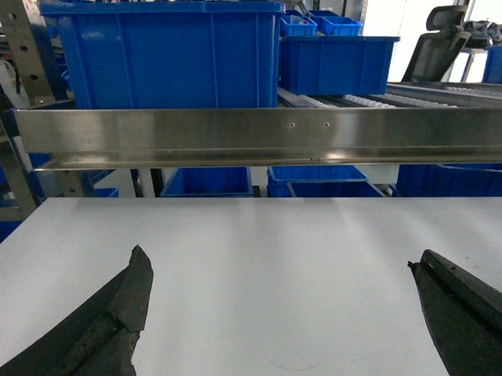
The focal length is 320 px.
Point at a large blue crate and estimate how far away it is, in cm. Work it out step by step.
Pixel: (166, 54)
Edge pixels: (65, 55), (278, 54)
Size in pixels = √((278 − 65)² + (55 − 54)²) = 213 px
Physical size ≈ 32.4 cm
Distance = focal length × physical size / size in pixels = 320 × 32.4 / 213 = 48.7 cm
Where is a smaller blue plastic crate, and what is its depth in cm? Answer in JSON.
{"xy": [216, 176], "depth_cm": 164.7}
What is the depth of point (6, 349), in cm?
34.6
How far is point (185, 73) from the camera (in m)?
0.489
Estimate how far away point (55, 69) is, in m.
0.601
